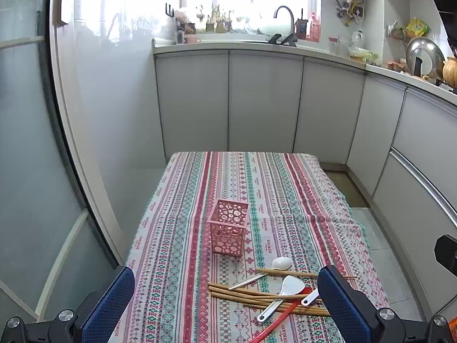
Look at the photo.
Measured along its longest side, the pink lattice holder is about 11.9 cm.
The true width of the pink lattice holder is 7.1 cm.
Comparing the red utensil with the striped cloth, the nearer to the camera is the striped cloth.
